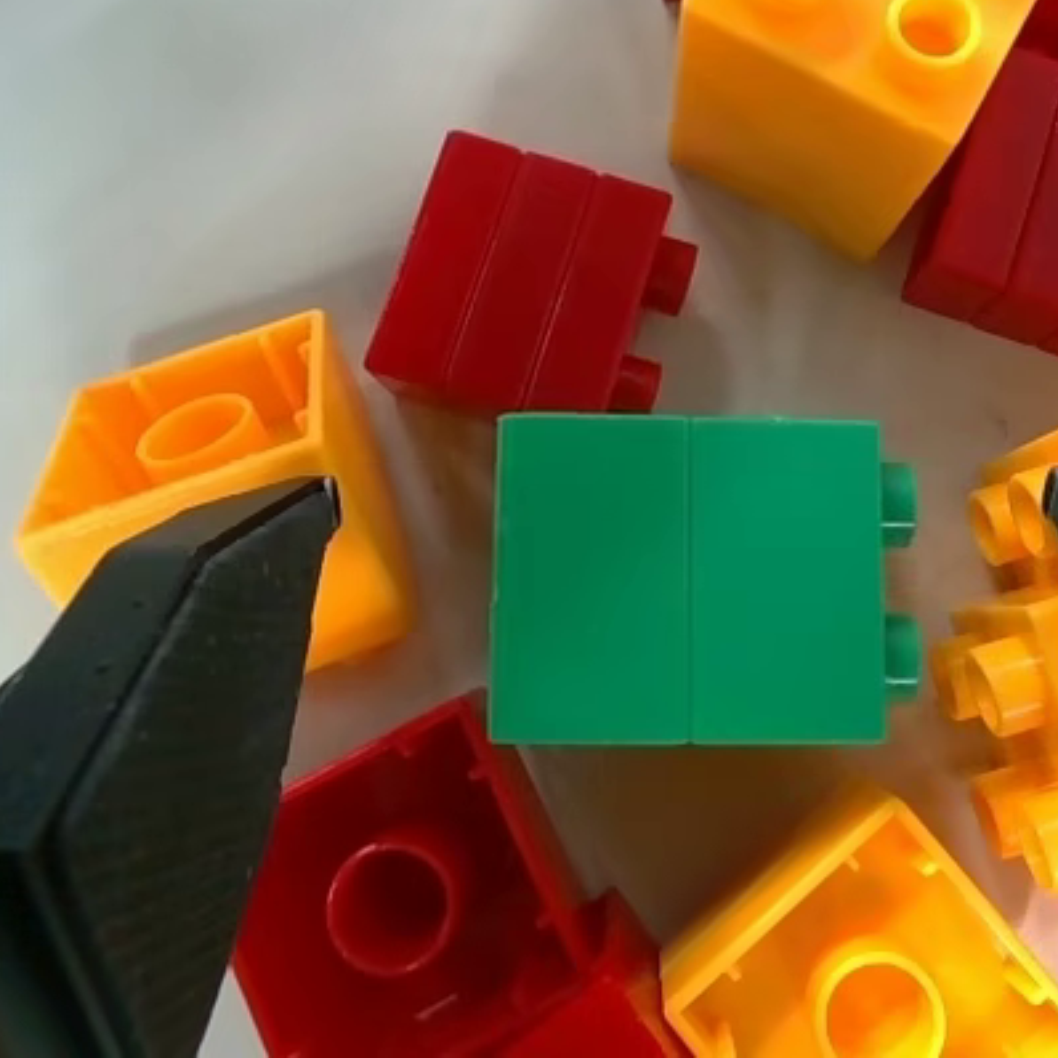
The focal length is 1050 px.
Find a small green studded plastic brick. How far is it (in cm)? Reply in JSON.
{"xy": [689, 564], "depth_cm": 10.1}
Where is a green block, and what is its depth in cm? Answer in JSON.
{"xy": [588, 594], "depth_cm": 10.0}
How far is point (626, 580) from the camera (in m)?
0.10
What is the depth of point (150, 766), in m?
0.07
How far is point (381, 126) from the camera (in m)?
0.14
